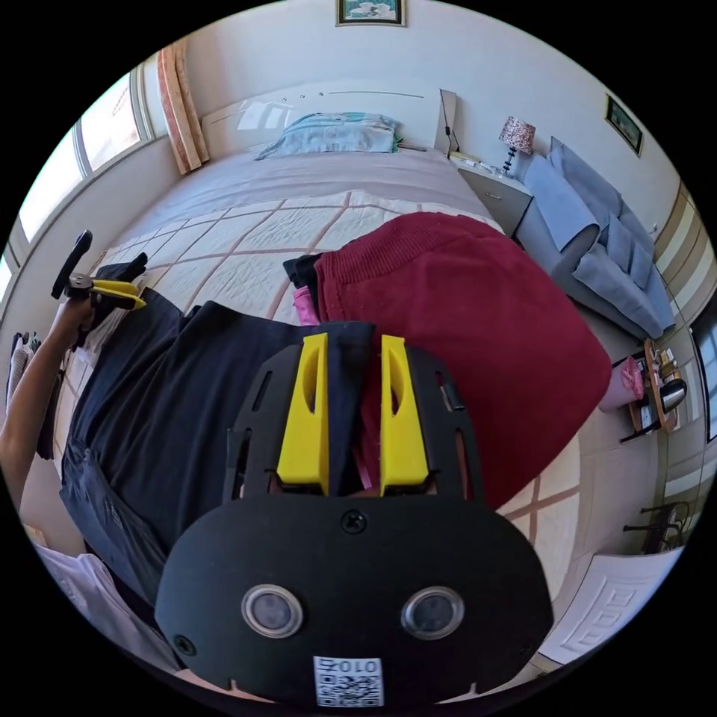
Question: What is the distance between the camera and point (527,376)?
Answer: Its depth is about 14.8 centimeters.

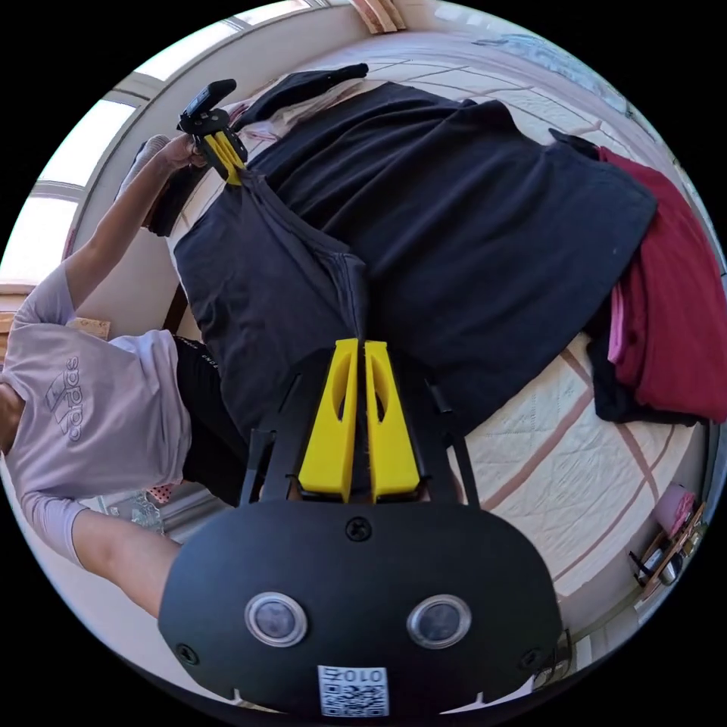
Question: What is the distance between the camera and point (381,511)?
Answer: Its depth is about 4.9 centimeters.

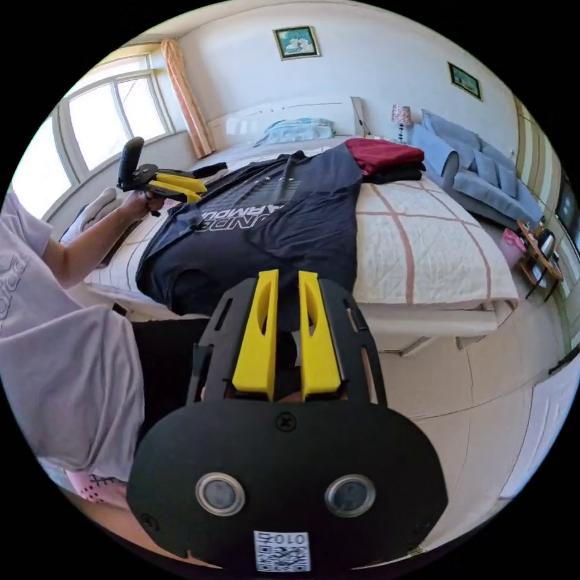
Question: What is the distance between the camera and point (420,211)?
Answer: Its depth is about 29.8 centimeters.

